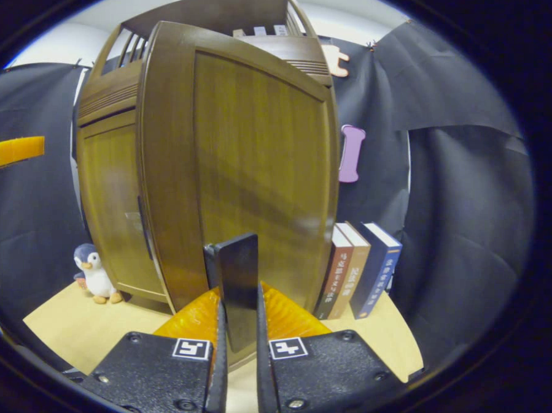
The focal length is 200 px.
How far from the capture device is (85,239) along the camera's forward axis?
2.286ft

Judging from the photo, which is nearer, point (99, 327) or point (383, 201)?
point (99, 327)

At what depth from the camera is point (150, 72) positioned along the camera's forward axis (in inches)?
3.13

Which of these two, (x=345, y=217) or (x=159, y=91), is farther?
(x=345, y=217)

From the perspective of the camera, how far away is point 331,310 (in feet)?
1.539

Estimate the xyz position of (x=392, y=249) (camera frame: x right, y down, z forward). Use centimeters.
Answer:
(26.2, 10.3, 37.1)

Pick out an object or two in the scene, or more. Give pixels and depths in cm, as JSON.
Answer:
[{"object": "toy penguin", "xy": [91, 273], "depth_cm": 36.9}]

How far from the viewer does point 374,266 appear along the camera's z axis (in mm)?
423

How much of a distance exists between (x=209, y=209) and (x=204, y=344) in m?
0.109

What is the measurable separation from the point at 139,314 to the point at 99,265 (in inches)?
8.48

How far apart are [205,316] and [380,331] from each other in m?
0.556

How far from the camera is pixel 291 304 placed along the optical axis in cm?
11.0

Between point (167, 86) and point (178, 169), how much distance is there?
0.070 m

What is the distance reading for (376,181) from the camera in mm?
912

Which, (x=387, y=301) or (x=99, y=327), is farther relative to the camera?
(x=387, y=301)

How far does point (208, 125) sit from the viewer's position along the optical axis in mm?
131

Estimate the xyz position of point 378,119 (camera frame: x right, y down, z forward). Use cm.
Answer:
(54.5, -49.4, 81.5)

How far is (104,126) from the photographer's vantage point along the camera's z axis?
10.03 inches
